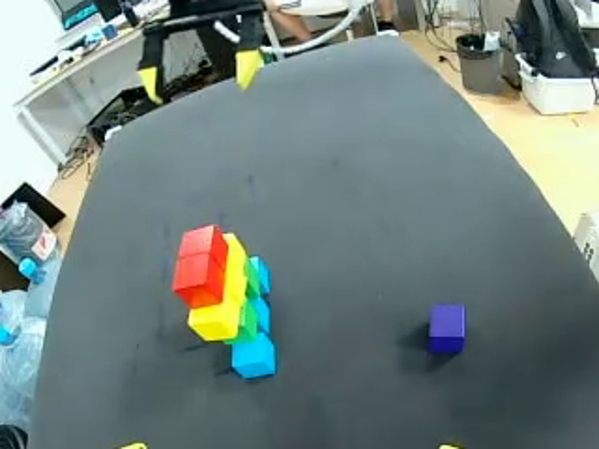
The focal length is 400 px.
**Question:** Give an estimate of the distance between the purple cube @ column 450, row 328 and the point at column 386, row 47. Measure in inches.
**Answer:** 25.2 in

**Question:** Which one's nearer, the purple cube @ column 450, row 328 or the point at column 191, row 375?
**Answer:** the purple cube @ column 450, row 328

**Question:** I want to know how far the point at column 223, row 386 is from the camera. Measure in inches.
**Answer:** 13.7 in

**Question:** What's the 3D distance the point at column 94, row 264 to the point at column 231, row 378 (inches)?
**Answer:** 12.7 in

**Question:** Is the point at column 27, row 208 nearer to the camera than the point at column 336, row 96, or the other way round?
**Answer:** the point at column 336, row 96

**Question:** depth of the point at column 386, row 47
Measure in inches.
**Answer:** 29.3 in

